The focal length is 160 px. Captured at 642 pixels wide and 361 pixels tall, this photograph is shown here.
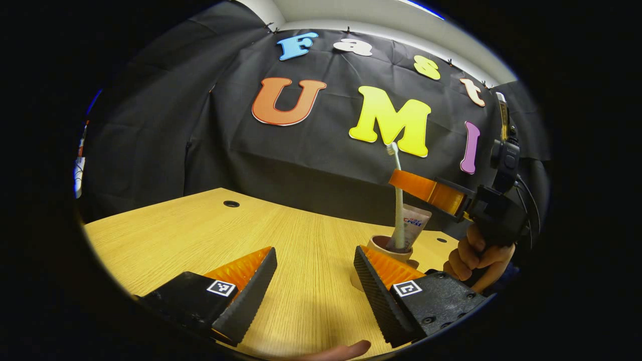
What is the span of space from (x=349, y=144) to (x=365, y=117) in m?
0.149

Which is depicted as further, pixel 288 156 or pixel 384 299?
pixel 288 156

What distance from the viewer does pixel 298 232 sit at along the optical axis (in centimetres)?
36.6

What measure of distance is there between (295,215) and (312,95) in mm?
552

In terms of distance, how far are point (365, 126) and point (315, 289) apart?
612 mm

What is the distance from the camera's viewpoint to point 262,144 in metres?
0.579

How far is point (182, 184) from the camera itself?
51.4cm

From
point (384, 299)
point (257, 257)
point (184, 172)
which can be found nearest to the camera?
point (384, 299)

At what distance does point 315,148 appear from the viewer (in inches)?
23.07

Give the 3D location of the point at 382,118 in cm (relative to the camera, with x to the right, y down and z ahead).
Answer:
(25.8, -31.0, 56.9)

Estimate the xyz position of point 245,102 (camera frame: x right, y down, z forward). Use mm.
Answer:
(-324, -407, 560)

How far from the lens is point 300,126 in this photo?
1.915ft

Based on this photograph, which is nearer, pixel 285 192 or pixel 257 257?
pixel 257 257

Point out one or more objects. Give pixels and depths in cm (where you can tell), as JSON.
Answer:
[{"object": "cup", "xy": [388, 246]}, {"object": "counter", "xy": [200, 235], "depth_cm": 20.8}]

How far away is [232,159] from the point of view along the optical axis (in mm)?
576

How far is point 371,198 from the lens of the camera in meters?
0.594

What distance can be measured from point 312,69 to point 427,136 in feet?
2.109

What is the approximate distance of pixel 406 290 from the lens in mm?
59
